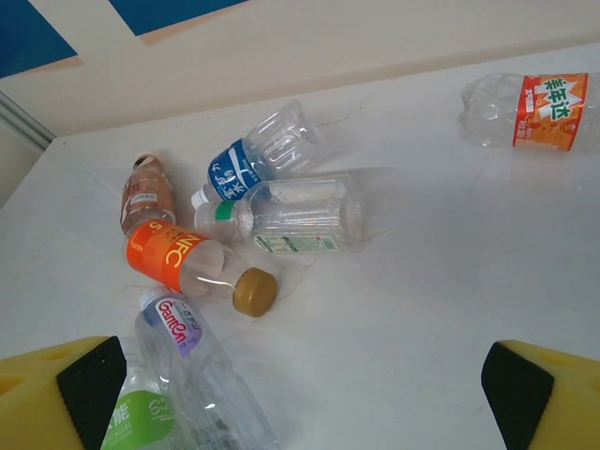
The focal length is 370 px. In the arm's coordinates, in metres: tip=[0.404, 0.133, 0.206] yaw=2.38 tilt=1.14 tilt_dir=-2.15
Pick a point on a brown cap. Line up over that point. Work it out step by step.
Brown cap: pixel (255, 294)
Where the gripper would land: (408, 440)
Error right in the picture ≈ -0.101 m
Error up in the picture ≈ 0.104 m
Picture right, in the arm's axes = (cos(yaw), sin(yaw)) = (cos(2.38), sin(2.38)) = (-0.724, 0.690)
Picture up, in the arm's axes = (-sin(yaw), cos(yaw)) = (-0.690, -0.724)
Move = error right · picture right + error up · picture up = -0.101 · (-0.724, 0.690) + 0.104 · (-0.690, -0.724) = (0.001, -0.145) m
Goal = tip + move = (0.404, 0.133) + (0.001, -0.145) = (0.405, -0.012) m
Length of the move = √(0.001² + (-0.145)²) = 0.145 m
Already lined up (within 0.02 m)? 0.145 ≥ 0.02, so no
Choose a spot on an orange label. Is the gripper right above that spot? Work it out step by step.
Orange label: pixel (553, 98)
Where the gripper would land: (408, 440)
Error right in the picture ≈ 0.149 m
Error up in the picture ≈ 0.207 m
Picture right, in the arm's axes = (cos(yaw), sin(yaw)) = (cos(2.38), sin(2.38)) = (-0.724, 0.690)
Picture up, in the arm's axes = (-sin(yaw), cos(yaw)) = (-0.690, -0.724)
Move = error right · picture right + error up · picture up = 0.149 · (-0.724, 0.690) + 0.207 · (-0.690, -0.724) = (-0.251, -0.047) m
Goal = tip + move = (0.404, 0.133) + (-0.251, -0.047) = (0.153, 0.086) m
Length of the move = √((-0.251)² + (-0.047)²) = 0.255 m
Lined up (within 0.02 m)? 0.255 ≥ 0.02, so no
